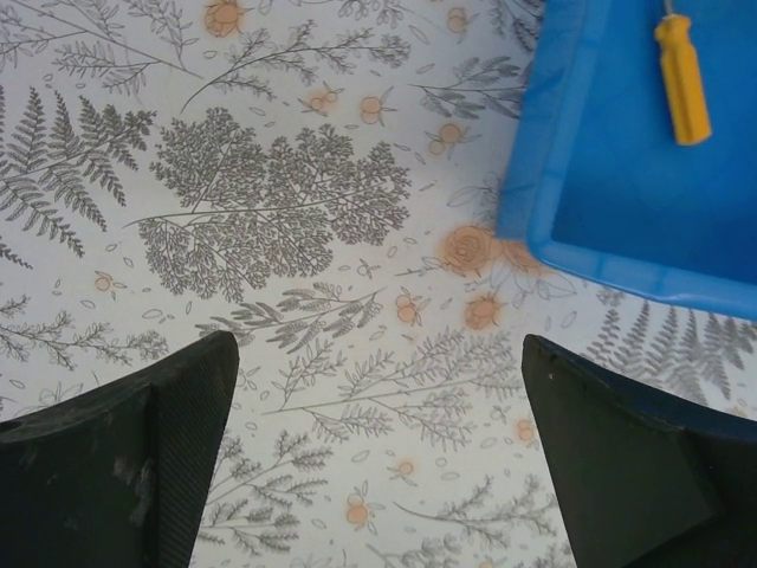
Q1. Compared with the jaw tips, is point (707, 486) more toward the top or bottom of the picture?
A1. Bottom.

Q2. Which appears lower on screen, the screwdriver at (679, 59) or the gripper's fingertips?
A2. The gripper's fingertips.

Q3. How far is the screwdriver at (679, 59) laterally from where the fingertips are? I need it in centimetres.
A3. Right: 16.3 centimetres.

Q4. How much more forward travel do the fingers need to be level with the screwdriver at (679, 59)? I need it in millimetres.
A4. 175 millimetres.

